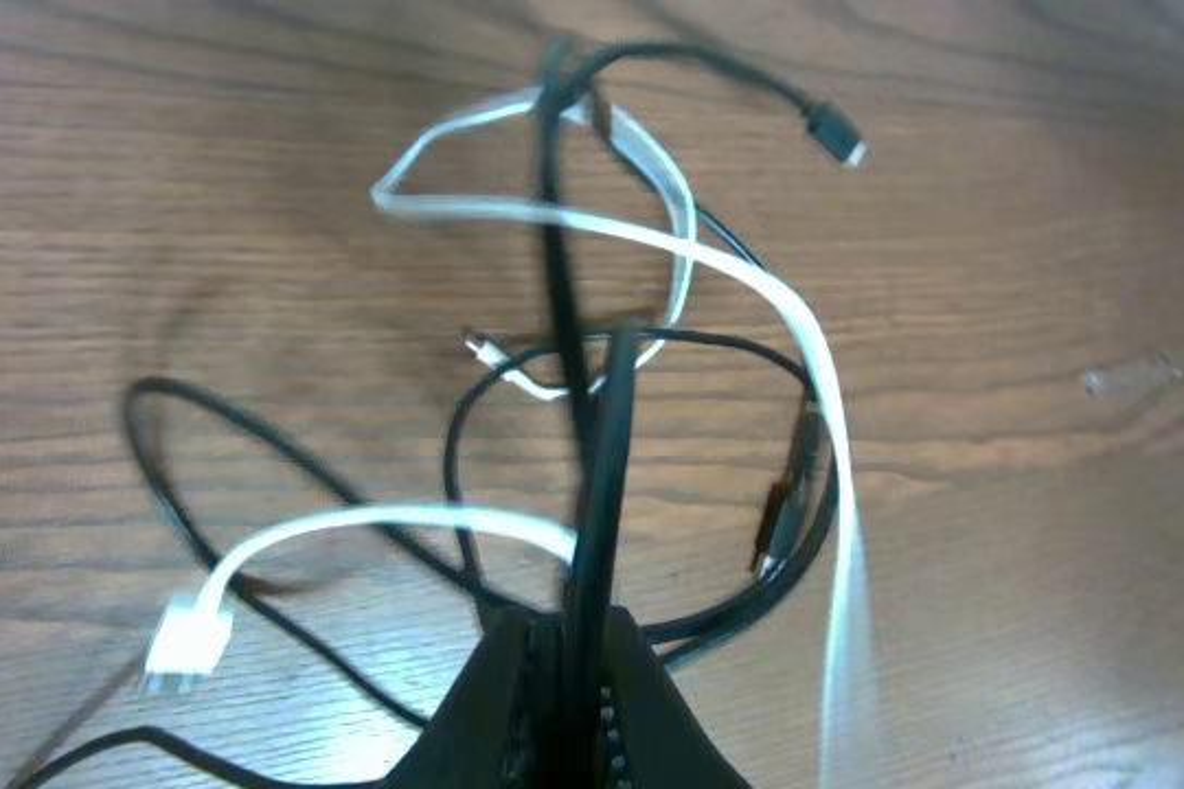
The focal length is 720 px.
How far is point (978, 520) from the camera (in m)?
0.369
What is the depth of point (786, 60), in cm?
33.8
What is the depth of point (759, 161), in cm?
33.3
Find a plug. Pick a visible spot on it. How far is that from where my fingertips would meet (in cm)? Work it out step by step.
Where the fingertips would meet: at (556, 647), depth ~ 9.5 cm
Plug: at (196, 627), depth ~ 25.5 cm
Ahead = object depth - fingertip depth = 25.5 - 9.5 = 16.0 cm
Right of the fingertips ~ -13.2 cm
Down from the fingertips ~ 5.0 cm
Straight-line distance = sqrt(ahead**2 + right**2 + down**2) = sqrt(16.0**2 + (-13.2)**2 + 5.0**2) = 21.3 cm
